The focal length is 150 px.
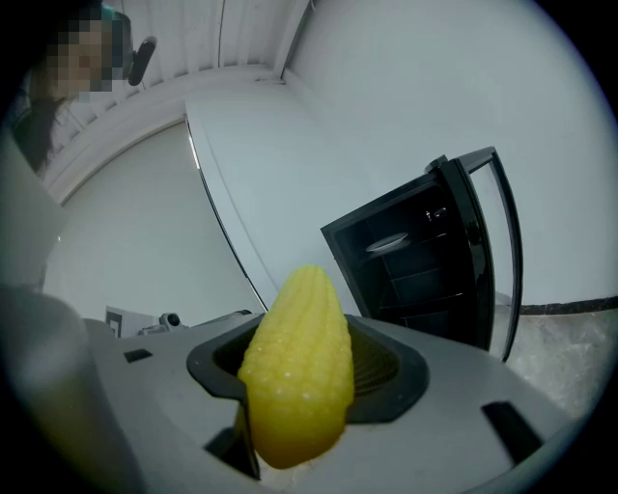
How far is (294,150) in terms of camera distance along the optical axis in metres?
0.953

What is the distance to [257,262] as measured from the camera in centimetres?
76.1

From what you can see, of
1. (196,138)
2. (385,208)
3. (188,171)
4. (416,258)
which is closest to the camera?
(385,208)

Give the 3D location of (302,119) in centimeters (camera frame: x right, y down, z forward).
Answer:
(-5.5, -108.8, 103.3)

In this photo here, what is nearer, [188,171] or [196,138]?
[196,138]

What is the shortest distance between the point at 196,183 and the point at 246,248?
2.290 ft

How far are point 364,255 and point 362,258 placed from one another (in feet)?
0.073

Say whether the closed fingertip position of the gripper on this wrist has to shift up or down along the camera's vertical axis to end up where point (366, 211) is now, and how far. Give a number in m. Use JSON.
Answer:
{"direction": "up", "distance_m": 0.142}

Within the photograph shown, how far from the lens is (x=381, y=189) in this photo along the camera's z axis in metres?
0.949

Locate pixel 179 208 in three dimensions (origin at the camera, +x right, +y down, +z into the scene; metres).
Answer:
(-0.915, -0.253, 0.813)

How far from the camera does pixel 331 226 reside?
1.476 feet

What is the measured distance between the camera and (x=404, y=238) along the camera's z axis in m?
0.486

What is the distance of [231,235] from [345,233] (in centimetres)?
59.3

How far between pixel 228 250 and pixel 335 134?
120.5cm

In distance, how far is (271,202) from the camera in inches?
33.12

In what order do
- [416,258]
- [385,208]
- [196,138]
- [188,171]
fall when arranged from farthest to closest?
[188,171] > [196,138] > [416,258] > [385,208]

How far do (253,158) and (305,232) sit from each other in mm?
593

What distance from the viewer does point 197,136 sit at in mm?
713

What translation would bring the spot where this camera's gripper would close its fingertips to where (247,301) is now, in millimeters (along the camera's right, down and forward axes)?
(-406, 330, 799)

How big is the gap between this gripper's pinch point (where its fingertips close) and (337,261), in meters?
0.381

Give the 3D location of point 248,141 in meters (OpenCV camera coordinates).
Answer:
(-0.416, -0.713, 0.840)

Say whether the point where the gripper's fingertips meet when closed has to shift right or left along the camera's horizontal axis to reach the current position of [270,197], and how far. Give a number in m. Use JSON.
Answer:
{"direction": "left", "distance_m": 0.224}

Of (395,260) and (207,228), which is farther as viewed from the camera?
(207,228)

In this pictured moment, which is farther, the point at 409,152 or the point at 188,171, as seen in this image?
the point at 188,171

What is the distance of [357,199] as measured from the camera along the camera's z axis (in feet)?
3.534

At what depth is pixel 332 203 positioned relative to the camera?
995 mm

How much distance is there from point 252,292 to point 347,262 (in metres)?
0.739
